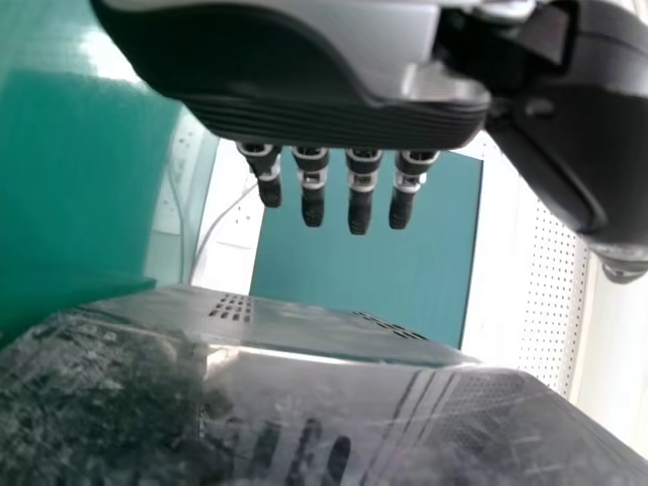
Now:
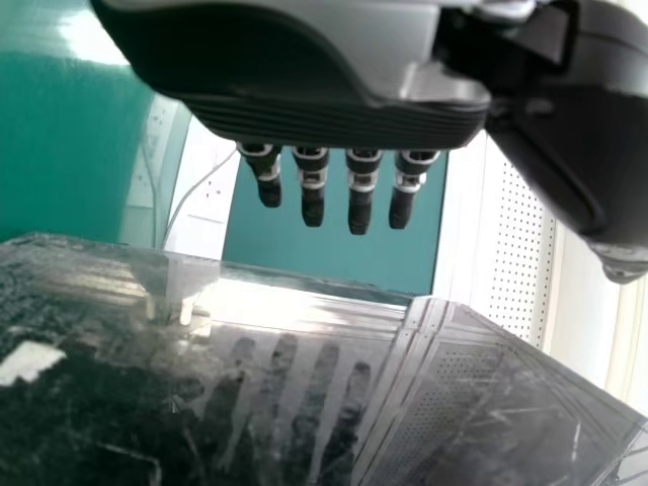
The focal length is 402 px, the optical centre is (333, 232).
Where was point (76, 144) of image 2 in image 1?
[97, 185]
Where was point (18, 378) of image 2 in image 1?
out of view
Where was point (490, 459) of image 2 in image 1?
out of view
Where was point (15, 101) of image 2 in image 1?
[22, 149]
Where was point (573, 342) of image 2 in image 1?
[605, 374]
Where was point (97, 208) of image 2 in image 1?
[121, 250]
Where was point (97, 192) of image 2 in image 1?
[121, 234]
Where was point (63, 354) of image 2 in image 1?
out of view
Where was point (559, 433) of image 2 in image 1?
out of view
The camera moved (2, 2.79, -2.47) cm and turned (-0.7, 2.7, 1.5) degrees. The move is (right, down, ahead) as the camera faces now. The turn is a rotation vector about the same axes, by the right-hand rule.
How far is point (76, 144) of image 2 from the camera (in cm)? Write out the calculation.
Same point in image 1: (97, 185)
Lens distortion: too large to triangulate
Estimated depth ~ 19.6 cm
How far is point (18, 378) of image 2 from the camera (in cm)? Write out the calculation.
Same point in image 1: out of view, so can't triangulate
Estimated depth ~ 6.2 cm
